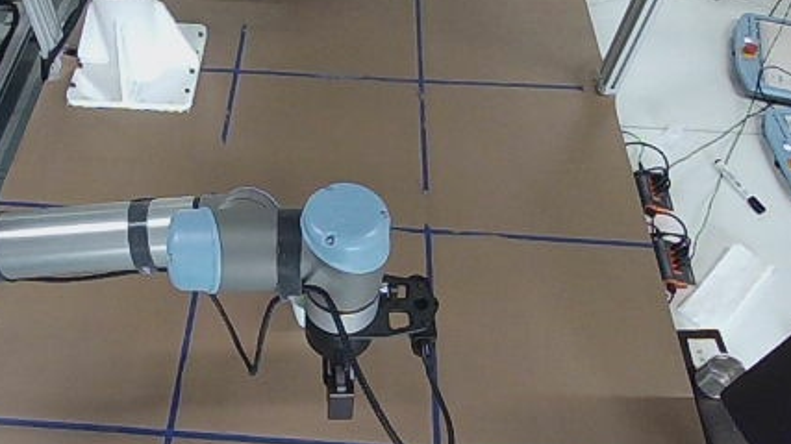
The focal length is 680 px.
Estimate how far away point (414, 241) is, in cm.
122.5
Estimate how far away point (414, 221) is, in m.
1.249
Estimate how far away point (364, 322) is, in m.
0.667
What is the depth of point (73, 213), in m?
0.725
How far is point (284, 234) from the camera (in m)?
0.585
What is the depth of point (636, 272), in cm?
118.5
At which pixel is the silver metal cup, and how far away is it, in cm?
(714, 374), 108.4 cm
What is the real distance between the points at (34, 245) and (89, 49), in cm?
86.4
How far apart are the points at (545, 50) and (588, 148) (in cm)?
29.7
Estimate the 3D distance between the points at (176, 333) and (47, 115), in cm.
59.0
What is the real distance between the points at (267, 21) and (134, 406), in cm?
94.5
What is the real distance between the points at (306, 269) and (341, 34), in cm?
110.4
